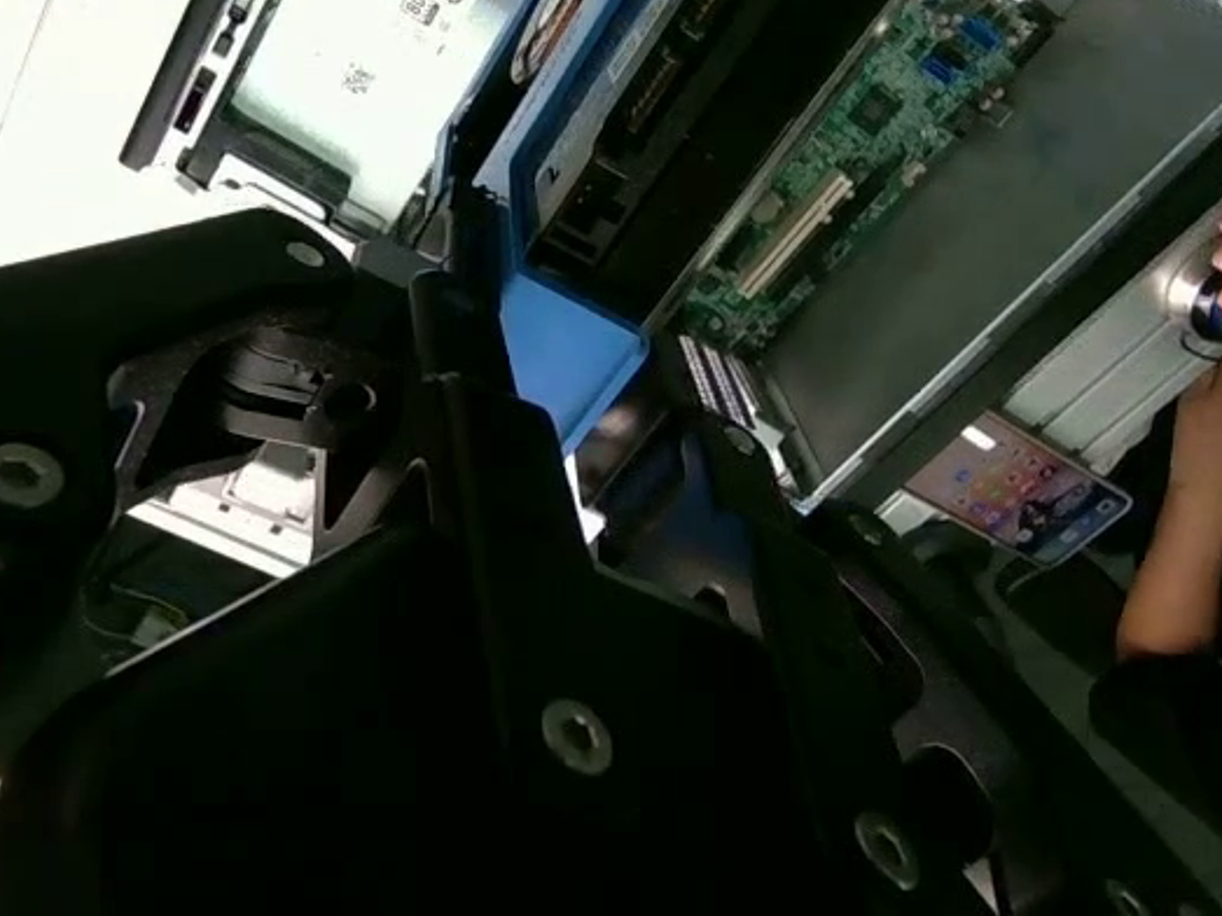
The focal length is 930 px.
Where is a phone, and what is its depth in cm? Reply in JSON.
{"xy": [996, 482], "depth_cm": 62.5}
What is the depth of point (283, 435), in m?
0.106
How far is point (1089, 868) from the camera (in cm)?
8.4
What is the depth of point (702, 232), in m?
0.131
